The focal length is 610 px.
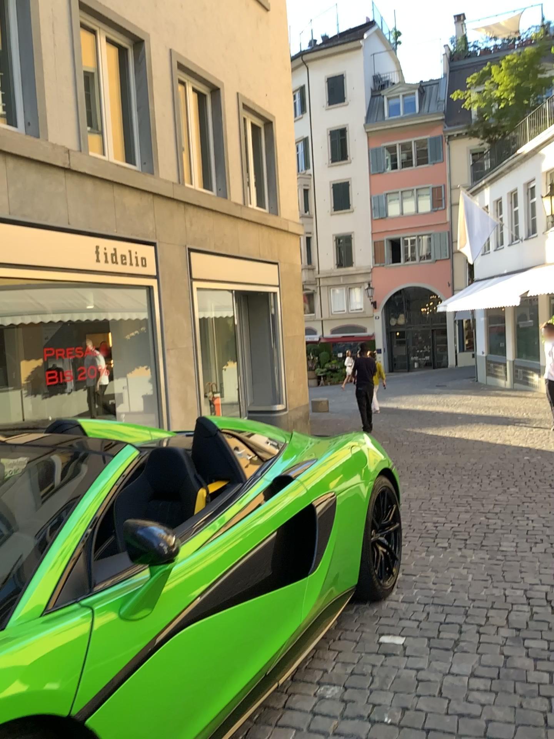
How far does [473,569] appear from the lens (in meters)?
3.81

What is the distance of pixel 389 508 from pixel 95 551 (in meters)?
2.31

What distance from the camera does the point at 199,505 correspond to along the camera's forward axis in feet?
8.43

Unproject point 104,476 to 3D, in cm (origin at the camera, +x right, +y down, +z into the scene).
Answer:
(-55, 37, 198)

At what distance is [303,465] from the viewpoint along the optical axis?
9.61 feet

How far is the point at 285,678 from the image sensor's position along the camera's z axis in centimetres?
259

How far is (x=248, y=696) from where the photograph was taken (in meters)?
2.23

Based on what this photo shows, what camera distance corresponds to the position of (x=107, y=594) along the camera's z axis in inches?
63.1

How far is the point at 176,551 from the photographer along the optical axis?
6.47 ft

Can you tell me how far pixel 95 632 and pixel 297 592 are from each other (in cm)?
114

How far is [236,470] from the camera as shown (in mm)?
2695

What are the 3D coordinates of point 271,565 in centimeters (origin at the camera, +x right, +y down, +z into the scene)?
(-2, 78, 235)

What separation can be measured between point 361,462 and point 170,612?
66.1 inches

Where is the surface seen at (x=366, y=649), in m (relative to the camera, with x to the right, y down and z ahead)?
(0.42, 1.32, 2.83)

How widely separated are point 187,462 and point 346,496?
2.56 ft

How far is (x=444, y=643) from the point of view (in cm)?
283
